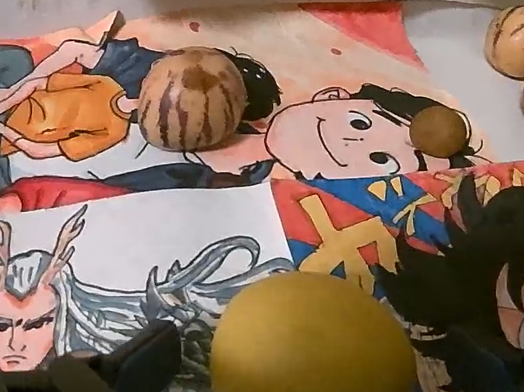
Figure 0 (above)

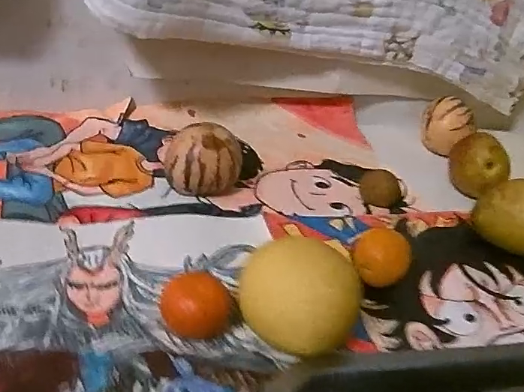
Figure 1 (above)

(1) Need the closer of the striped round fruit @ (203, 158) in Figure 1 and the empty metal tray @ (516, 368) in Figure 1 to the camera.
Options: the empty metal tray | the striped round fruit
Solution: the empty metal tray
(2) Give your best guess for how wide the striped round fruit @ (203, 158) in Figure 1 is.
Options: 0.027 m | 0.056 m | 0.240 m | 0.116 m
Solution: 0.056 m
